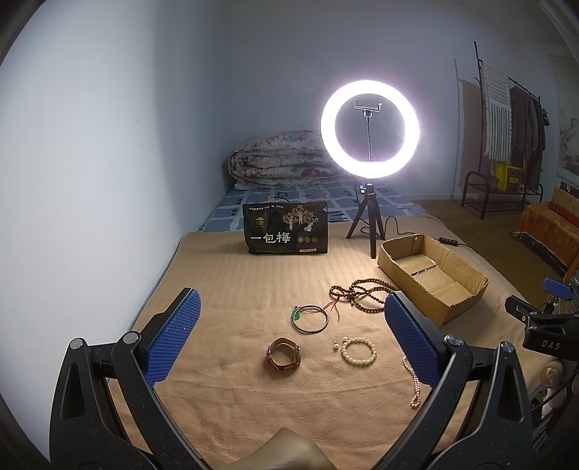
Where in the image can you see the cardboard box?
(460,311)

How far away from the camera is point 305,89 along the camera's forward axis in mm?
1471

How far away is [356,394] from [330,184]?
119.9cm

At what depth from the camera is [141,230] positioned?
48.2cm

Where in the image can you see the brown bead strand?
(362, 294)

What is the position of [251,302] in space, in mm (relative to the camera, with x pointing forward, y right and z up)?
(460, -84, -160)

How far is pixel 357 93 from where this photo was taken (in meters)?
0.46

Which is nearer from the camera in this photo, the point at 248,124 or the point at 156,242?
the point at 156,242

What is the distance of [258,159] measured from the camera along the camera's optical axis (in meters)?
1.25

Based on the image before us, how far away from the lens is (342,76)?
1429mm

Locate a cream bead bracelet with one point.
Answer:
(359, 354)

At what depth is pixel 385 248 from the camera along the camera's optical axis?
534 millimetres

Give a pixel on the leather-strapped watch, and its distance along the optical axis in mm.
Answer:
(284, 359), 329 mm

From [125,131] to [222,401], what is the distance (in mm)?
598

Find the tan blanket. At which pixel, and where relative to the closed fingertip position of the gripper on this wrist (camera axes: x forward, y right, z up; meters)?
[224, 282], offset (0.393, -0.162, -0.100)

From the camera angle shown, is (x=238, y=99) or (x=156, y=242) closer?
(x=156, y=242)

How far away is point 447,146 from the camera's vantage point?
170.4cm

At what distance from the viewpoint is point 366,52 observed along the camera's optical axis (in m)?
1.33

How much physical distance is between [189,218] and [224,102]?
3.084 ft

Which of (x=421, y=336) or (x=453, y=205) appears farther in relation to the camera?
(x=453, y=205)

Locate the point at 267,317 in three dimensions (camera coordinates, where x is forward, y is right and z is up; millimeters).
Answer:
(418, -46, -180)

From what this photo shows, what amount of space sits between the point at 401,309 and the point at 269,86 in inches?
69.94
